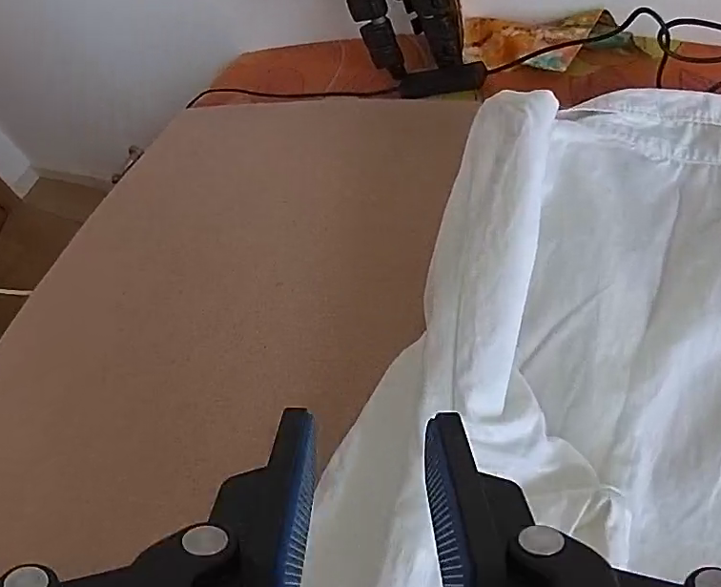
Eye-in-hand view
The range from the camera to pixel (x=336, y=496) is 9.8 inches.
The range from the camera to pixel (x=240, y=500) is 3.4 inches.
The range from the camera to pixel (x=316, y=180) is 16.3 inches.
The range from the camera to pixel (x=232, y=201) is 17.4 inches.
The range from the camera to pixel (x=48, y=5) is 29.0 inches.
